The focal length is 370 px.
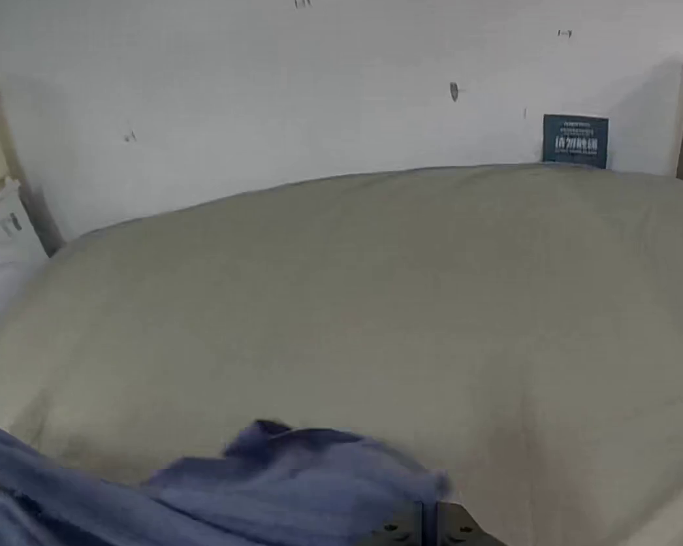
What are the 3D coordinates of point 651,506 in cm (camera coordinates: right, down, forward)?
(21.4, 16.1, 15.8)

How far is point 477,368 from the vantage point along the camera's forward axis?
1.041 feet

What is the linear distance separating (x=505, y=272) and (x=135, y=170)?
1202 mm

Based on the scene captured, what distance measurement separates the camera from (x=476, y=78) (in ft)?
2.608

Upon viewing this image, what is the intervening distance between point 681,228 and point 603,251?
185 millimetres

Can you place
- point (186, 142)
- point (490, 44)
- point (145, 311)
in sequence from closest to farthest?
point (145, 311), point (490, 44), point (186, 142)

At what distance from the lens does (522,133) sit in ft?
2.726

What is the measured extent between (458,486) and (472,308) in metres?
0.207

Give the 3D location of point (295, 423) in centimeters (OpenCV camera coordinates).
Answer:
(-4.6, 13.3, 31.8)

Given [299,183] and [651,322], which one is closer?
[651,322]

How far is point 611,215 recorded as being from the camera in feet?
1.637

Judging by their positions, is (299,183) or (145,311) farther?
(299,183)

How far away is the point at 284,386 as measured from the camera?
36.0 cm

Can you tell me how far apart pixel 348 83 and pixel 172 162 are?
0.589 meters

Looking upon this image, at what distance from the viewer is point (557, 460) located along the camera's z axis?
21.8 cm

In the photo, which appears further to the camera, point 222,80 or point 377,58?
point 222,80

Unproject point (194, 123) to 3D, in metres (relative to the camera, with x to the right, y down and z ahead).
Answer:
(-0.445, -0.443, 1.015)

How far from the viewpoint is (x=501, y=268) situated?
17.29 inches

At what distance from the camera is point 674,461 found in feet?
0.573

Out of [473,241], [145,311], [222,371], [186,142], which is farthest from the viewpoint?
[186,142]

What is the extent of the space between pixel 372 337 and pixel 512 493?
216 millimetres

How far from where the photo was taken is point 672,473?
0.168m

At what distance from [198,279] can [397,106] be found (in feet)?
2.039
